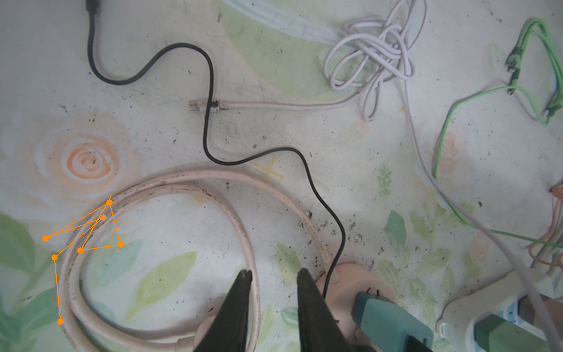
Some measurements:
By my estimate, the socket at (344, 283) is nineteen centimetres from the camera.
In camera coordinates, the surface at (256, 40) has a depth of eighteen centimetres.
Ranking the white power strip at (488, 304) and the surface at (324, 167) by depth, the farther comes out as the white power strip at (488, 304).
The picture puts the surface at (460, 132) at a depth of twenty-seven centimetres.
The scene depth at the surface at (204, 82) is seventeen centimetres.
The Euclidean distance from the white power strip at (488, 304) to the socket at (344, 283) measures twenty-three centimetres.
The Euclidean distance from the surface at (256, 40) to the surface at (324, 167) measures thirteen centimetres.
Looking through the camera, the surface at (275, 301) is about nineteen centimetres away.
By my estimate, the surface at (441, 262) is twenty-six centimetres from the camera.
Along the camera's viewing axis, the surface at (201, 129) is seventeen centimetres out.
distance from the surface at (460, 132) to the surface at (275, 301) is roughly thirty-one centimetres
